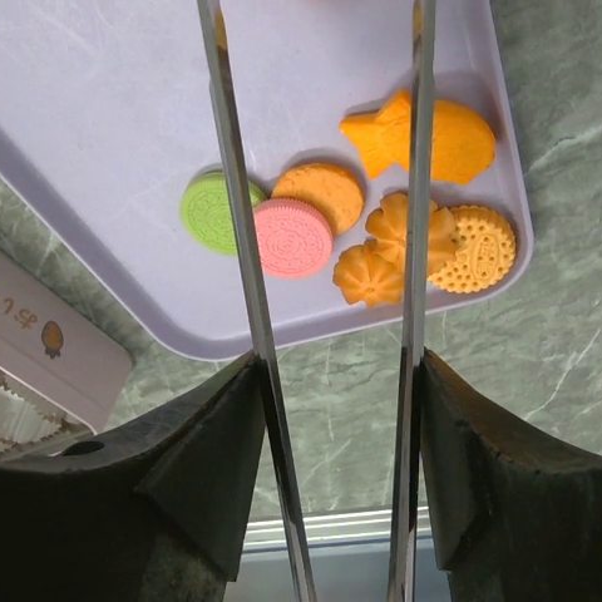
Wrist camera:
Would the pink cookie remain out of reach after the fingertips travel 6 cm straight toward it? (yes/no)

Yes

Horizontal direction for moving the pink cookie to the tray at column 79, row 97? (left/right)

Left

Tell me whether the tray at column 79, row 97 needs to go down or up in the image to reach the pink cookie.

Down

